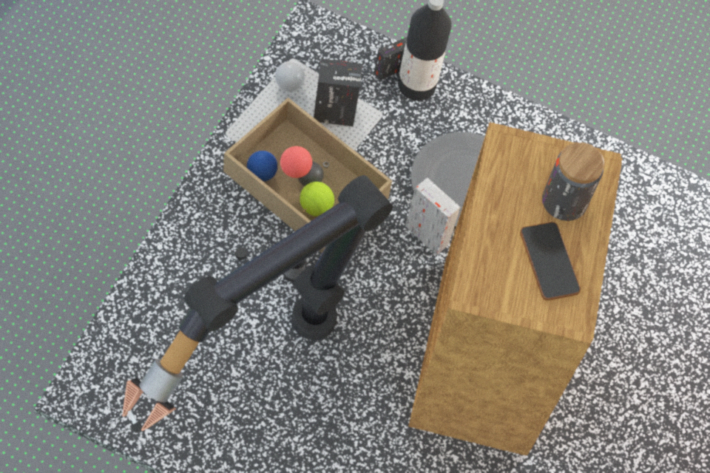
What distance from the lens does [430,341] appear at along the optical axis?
3.009m

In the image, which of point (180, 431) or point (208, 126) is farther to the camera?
point (208, 126)

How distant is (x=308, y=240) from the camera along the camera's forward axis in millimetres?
2688

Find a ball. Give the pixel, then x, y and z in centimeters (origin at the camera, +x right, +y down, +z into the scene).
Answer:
[296,162], at (-12.3, -15.5, 307.2)

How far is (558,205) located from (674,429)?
70.8 cm

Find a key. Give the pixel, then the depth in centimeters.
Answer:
(135, 423), 276.8 centimeters

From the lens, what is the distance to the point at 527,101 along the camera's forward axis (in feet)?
10.953

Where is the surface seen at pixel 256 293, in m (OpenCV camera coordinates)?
(-0.204, 0.117, 3.044)

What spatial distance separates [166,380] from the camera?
272.2cm

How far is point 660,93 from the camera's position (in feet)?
14.774

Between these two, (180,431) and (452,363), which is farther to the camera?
(180,431)

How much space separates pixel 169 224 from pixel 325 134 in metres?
0.387

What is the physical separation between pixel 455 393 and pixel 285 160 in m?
0.654

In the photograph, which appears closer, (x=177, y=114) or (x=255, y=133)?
(x=255, y=133)

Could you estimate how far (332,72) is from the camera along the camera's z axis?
10.290 feet

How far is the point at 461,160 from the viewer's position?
3.241m

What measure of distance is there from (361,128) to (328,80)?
17.8 cm

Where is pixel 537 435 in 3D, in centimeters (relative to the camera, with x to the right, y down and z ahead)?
(35.1, 38.3, 283.0)

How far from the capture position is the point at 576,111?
14.574 ft
